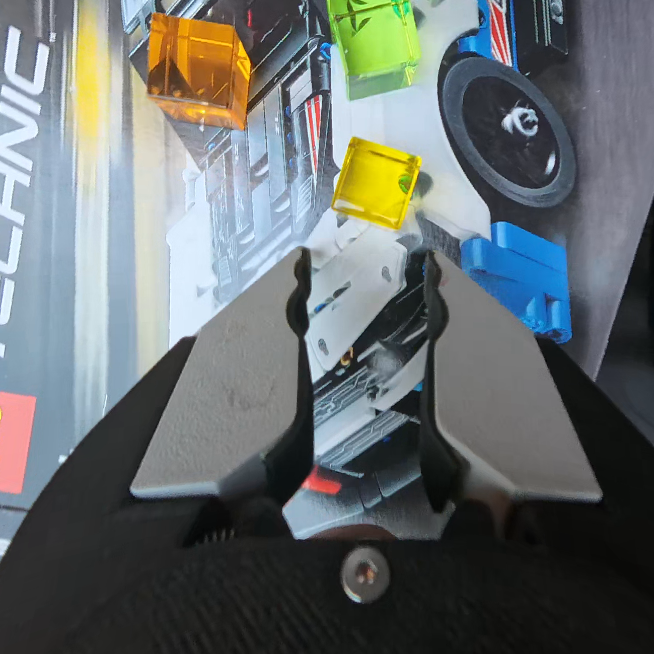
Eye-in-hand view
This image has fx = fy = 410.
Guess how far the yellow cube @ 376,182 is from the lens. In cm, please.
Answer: 13.3 cm or so.
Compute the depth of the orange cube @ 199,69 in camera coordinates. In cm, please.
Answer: Around 12.2 cm.
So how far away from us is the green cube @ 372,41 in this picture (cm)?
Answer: Close to 12.4 cm.
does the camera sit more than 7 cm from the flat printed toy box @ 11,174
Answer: yes
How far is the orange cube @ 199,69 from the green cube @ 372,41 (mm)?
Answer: Just about 56 mm.
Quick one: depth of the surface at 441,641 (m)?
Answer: 0.047 m or so.
